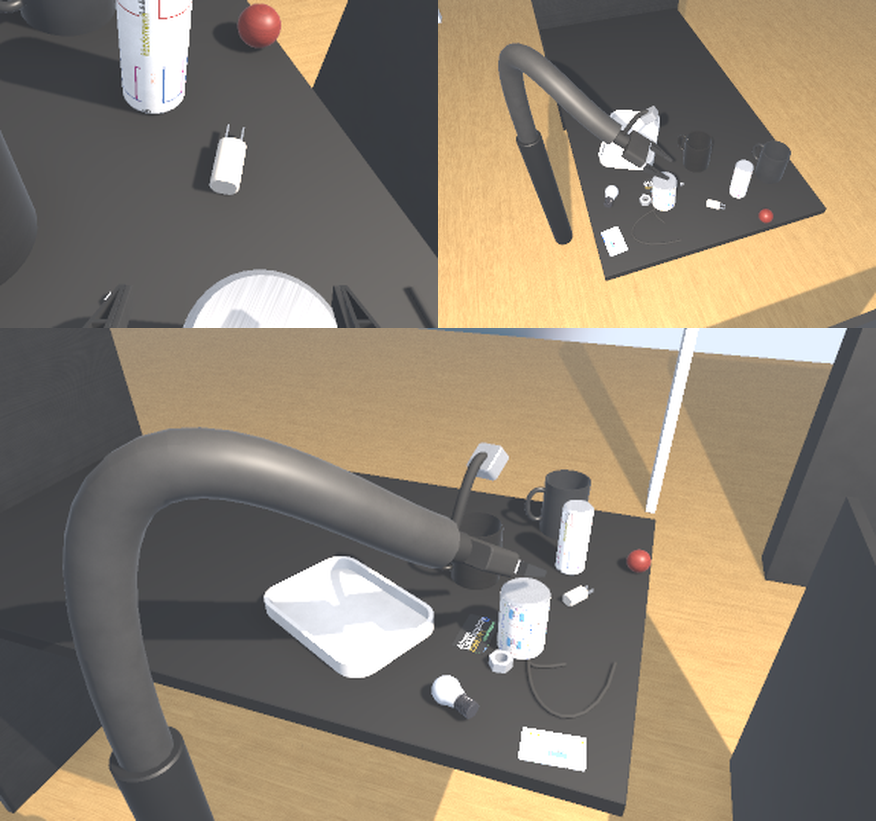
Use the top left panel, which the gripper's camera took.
Operator: Sideways, where's the ball compared to the fingertips in inches?
Robot: right 0.9 inches
Operator: whats the distance to the plug from the gripper fingers
[inches]
Robot: roughly 7.1 inches
Operator: would 7 inches of forward travel leave the gripper short of the ball
Write 1 for yes and 0 for no.
Robot: 1
